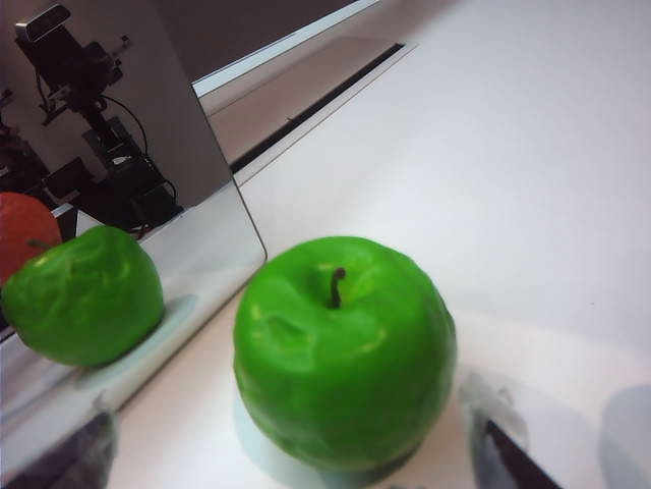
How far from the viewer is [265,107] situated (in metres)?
0.460

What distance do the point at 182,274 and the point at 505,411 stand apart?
0.518 ft

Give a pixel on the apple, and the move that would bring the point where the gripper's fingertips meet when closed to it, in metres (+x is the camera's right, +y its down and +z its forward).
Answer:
[344, 350], offset (0.012, -0.007, 0.039)

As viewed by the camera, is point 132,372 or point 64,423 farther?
point 132,372

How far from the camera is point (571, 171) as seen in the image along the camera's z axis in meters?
0.329

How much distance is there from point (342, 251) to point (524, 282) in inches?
4.95

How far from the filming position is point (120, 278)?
196 mm

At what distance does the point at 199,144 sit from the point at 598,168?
10.79 inches

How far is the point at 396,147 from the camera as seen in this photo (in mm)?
376

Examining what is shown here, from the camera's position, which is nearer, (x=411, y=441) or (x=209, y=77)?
(x=411, y=441)

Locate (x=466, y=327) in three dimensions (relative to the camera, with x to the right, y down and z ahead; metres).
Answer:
(0.064, 0.040, 0.225)

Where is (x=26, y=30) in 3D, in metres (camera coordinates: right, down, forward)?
(-0.111, -0.078, 0.166)

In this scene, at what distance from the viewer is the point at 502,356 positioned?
0.690 feet

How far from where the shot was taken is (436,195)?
1.041 ft

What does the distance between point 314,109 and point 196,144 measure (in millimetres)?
241

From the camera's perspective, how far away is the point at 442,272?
256mm

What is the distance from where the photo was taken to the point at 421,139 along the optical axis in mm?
385

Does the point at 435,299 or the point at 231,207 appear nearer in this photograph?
the point at 435,299
